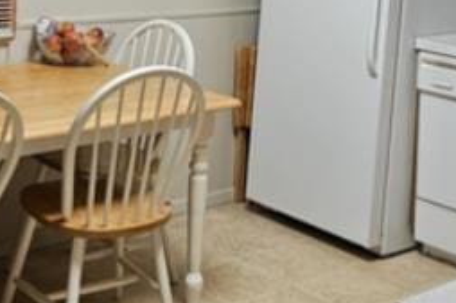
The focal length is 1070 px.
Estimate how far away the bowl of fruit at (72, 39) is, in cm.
394.5
